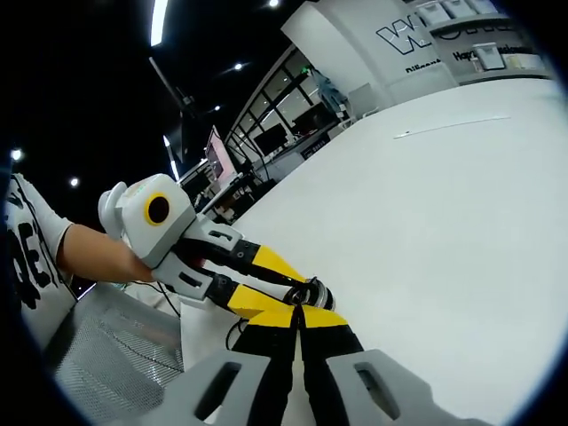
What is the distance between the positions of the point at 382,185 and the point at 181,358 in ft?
1.293

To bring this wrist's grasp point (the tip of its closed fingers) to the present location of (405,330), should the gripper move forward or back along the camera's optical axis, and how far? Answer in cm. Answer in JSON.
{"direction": "back", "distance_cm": 4.1}

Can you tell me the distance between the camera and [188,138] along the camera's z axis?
0.696 metres

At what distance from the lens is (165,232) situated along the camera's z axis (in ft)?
0.451

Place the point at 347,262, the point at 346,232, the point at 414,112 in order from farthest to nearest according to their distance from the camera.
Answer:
the point at 414,112, the point at 346,232, the point at 347,262

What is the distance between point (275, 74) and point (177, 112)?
3.475 metres

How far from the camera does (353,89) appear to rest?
1.822m

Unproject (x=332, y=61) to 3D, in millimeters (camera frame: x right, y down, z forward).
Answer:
(494, -1944, 1701)

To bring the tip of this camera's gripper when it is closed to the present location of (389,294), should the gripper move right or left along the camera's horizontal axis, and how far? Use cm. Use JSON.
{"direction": "right", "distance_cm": 6.5}

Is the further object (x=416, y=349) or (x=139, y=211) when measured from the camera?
(x=139, y=211)

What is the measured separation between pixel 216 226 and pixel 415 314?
7.34 inches

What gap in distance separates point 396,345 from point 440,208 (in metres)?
0.131

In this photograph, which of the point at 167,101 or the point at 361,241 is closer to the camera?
the point at 361,241

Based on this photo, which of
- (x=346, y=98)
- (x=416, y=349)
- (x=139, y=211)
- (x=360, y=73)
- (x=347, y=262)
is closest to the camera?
(x=416, y=349)

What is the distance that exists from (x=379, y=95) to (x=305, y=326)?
241.0cm

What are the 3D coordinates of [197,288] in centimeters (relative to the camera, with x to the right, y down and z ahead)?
(-7.7, 5.8, 13.2)

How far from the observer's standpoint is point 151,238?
0.124 m

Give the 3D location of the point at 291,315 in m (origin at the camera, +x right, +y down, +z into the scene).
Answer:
(-0.001, 0.051, 0.090)

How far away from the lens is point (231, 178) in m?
0.766

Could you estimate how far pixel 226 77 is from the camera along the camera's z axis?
2.652 metres

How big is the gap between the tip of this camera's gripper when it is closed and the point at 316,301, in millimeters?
15

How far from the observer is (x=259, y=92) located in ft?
11.227

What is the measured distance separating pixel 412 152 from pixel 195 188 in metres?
3.701

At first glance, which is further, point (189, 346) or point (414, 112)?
point (414, 112)

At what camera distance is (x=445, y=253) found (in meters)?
0.104

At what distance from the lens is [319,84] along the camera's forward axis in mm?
1862

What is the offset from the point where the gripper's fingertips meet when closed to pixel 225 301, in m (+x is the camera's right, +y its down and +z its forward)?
(-0.055, 0.001, 0.001)
